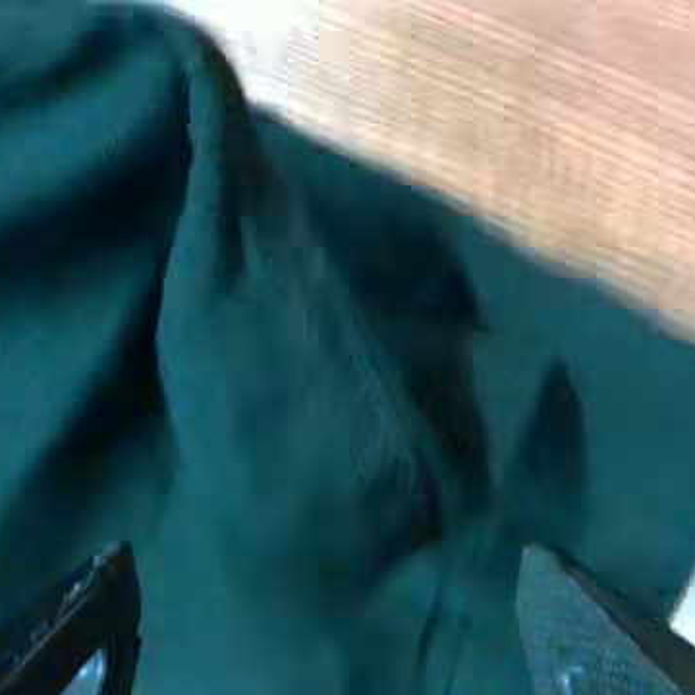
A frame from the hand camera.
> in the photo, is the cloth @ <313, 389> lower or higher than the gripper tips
higher
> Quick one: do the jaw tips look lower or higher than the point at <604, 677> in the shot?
higher
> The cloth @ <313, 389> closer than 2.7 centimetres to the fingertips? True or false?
false
